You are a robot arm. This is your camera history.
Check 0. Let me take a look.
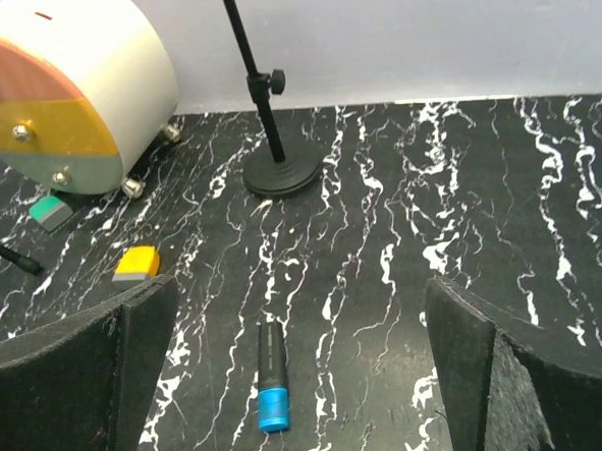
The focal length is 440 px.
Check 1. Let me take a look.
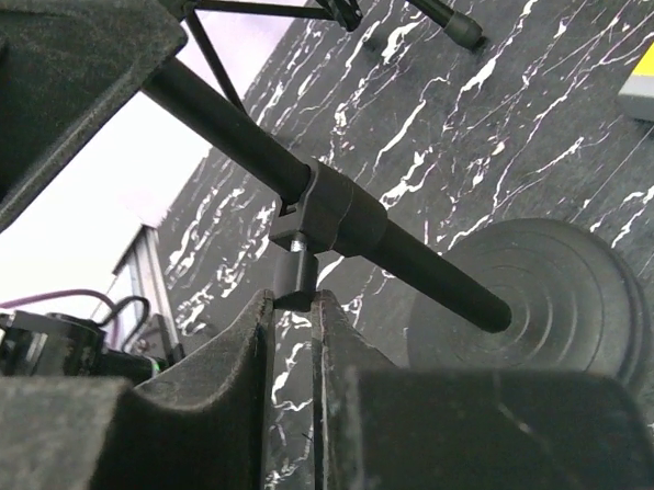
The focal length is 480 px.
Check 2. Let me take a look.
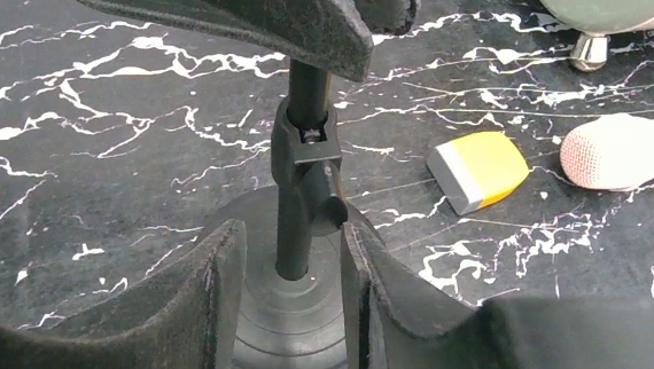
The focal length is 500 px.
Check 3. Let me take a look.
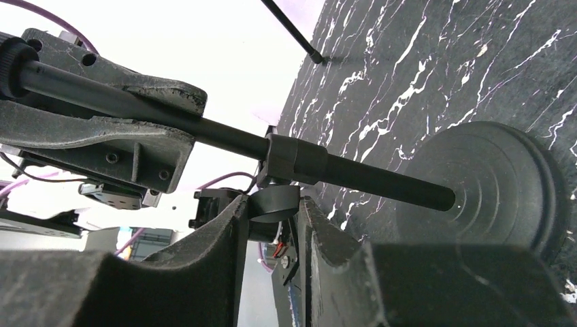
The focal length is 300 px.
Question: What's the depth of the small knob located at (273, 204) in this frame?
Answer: 0.135 metres

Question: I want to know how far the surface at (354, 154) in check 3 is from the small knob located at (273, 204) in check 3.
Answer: 0.236 metres

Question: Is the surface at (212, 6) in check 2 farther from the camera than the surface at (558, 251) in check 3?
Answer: No

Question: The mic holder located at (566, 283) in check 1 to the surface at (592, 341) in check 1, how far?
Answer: 0.029 metres

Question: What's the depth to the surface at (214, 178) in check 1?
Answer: 0.600 metres

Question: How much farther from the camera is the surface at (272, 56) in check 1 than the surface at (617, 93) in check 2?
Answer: 0.252 metres

